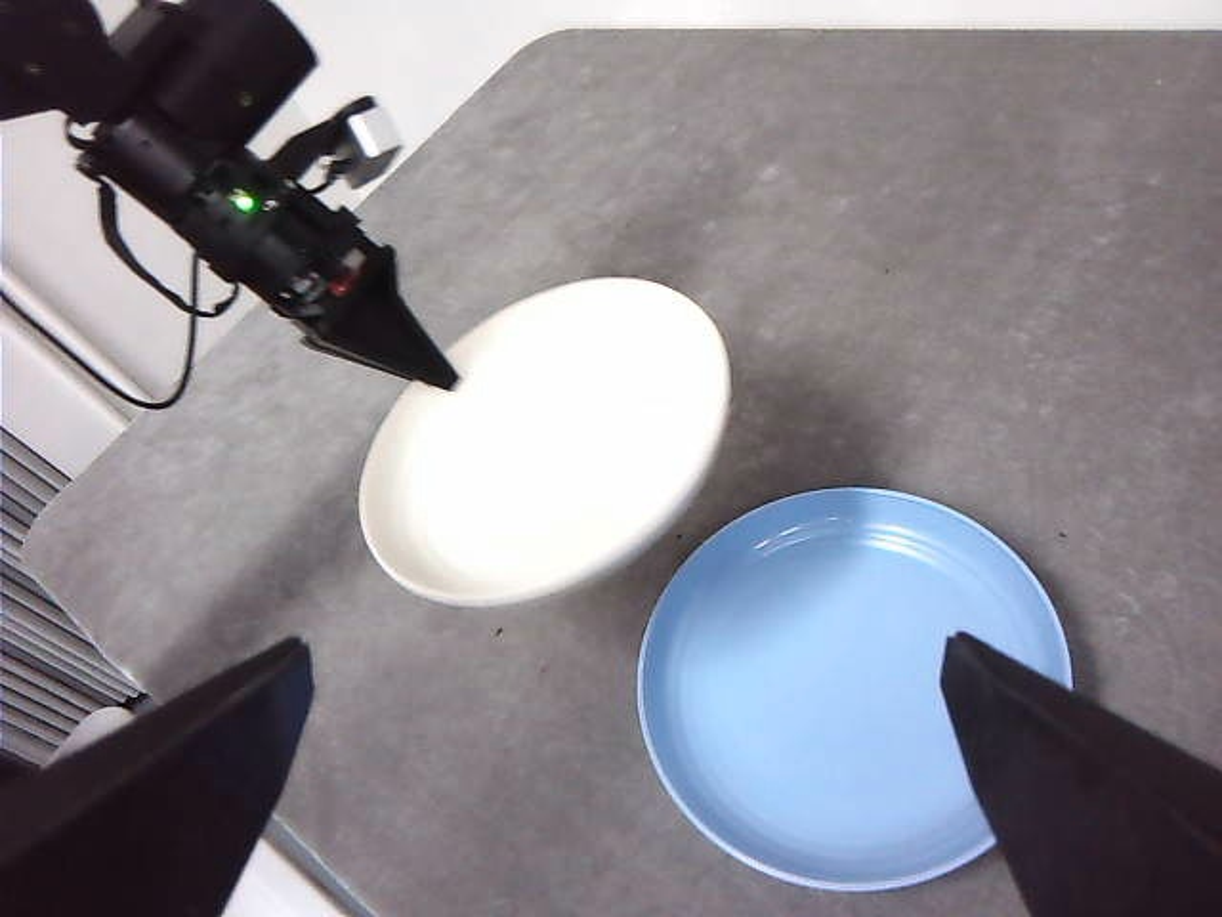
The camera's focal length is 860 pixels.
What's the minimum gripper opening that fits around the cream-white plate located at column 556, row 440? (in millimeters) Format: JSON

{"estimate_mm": 190}

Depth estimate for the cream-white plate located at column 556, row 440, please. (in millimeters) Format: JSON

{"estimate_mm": 441}

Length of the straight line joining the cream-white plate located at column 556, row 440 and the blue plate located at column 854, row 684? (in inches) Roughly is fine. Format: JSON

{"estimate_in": 7}

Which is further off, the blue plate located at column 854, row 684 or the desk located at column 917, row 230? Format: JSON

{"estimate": "desk"}

